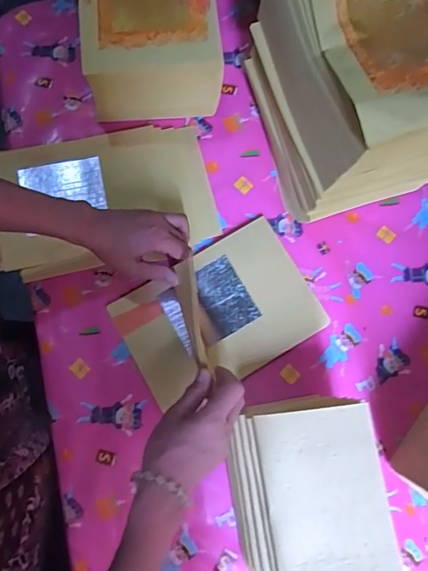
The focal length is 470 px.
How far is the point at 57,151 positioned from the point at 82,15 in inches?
6.82

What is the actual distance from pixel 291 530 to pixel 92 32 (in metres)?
0.566

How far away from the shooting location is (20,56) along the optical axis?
63.0 cm

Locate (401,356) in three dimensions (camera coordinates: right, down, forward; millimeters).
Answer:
(232, 86, 608)

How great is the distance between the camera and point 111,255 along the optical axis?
51.4 centimetres

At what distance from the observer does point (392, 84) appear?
40.1 centimetres

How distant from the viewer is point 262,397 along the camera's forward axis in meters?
0.597

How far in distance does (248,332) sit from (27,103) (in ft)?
1.404

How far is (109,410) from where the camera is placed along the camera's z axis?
581 mm

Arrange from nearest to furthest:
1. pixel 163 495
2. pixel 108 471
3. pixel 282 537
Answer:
pixel 163 495
pixel 282 537
pixel 108 471

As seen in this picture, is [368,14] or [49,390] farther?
[49,390]

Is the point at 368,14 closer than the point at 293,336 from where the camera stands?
Yes

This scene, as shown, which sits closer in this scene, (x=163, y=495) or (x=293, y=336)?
(x=163, y=495)

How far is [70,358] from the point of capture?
23.22 inches

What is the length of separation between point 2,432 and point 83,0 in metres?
0.484

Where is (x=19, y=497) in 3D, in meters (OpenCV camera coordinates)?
(-0.192, 0.206, 0.480)

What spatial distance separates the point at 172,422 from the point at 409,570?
1.123 ft

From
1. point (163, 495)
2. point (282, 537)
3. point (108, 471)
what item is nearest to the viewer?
point (163, 495)

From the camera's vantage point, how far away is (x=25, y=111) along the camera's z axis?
61.7cm

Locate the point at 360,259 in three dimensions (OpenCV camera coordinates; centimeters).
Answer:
(19.0, -3.6, 62.4)

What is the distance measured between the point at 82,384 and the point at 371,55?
47.8 centimetres

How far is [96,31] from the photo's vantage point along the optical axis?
1.677 feet

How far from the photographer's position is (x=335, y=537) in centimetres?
47.9
